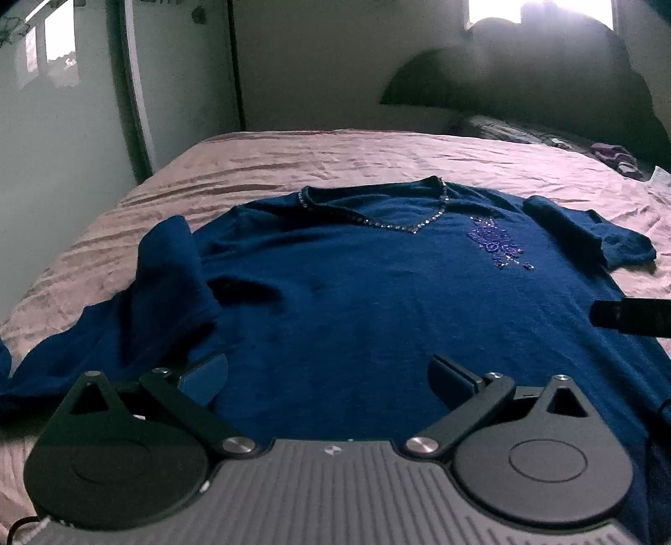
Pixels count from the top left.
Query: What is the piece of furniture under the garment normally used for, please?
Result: Sleeping or resting
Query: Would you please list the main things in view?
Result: Blue top, bed, pale sheet, gripper, window
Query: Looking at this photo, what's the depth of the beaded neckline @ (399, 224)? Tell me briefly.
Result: Roughly 33.7 cm from the viewpoint.
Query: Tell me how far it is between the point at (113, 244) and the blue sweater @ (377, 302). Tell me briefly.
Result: About 32.7 cm.
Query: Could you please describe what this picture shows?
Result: A gripper is facing a blue long-sleeved top with a decorated neckline, laid out on a bed with a pale pinkish cover.
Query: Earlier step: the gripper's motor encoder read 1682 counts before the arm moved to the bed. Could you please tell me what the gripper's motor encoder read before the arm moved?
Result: The motor encoder read 1682 counts.
